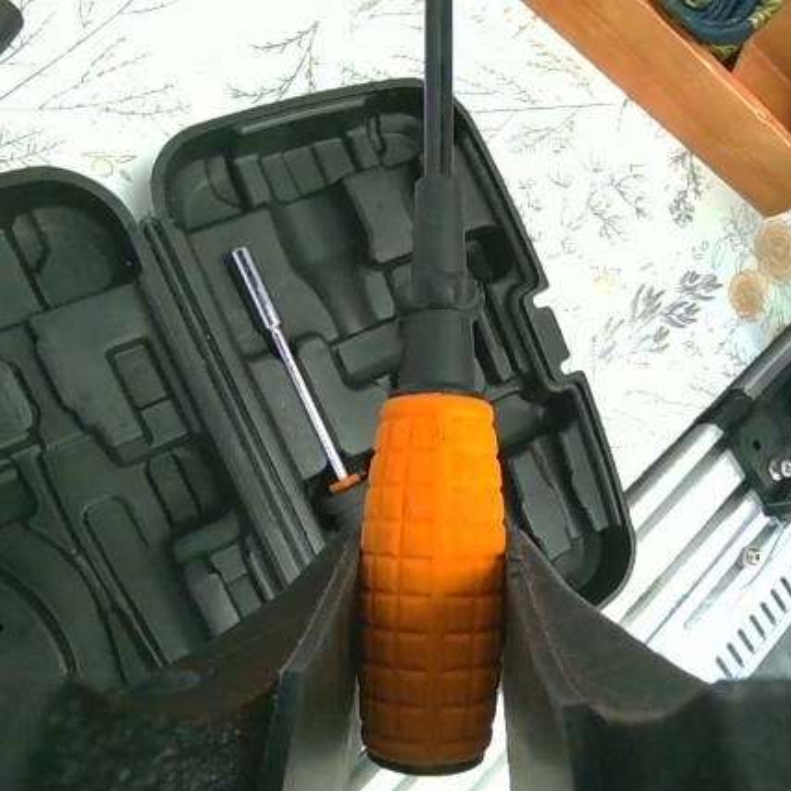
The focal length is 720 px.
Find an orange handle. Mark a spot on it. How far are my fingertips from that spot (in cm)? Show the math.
Where the fingertips would meet: pixel (431, 544), depth ~ 14.9 cm
Orange handle: pixel (434, 528), depth ~ 11.7 cm
Forward = object depth - fingertip depth = 11.7 - 14.9 = -3.2 cm
Right of the fingertips ~ 0.1 cm
Down from the fingertips ~ -0.6 cm
Straight-line distance = sqrt(forward**2 + right**2 + down**2) = sqrt((-3.2)**2 + 0.1**2 + (-0.6)**2) = 3.3 cm
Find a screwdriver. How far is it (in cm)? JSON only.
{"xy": [347, 491], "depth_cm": 28.8}
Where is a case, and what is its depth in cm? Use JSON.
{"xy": [93, 473], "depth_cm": 27.1}
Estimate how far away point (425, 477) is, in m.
0.119
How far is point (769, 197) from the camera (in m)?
0.418
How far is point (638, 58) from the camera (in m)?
0.367
